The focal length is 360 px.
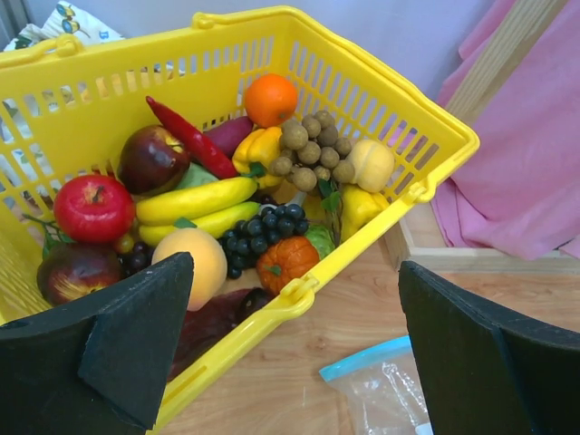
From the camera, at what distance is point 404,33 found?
1.941 ft

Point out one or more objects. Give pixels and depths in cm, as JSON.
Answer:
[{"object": "red chili", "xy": [191, 136], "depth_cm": 43.1}]

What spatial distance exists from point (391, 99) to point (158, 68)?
0.897 ft

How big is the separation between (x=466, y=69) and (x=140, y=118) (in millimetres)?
525

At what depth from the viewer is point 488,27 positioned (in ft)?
1.82

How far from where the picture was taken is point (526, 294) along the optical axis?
59.0 centimetres

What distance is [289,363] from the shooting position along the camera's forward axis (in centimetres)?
43.4

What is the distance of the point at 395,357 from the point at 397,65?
0.50 m

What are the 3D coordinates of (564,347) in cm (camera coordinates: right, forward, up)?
(4.5, 5.9, -2.1)

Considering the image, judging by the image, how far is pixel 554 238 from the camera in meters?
0.48

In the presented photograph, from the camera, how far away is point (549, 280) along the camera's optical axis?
2.035ft

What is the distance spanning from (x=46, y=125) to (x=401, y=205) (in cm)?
34.2

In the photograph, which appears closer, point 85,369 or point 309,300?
point 85,369

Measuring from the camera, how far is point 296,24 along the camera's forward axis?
47.2 centimetres

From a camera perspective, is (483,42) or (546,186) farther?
(483,42)

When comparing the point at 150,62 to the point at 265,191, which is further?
the point at 265,191

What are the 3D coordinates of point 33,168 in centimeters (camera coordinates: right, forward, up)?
(-26.6, 35.5, 5.3)

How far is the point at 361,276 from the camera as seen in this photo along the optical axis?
53.4cm
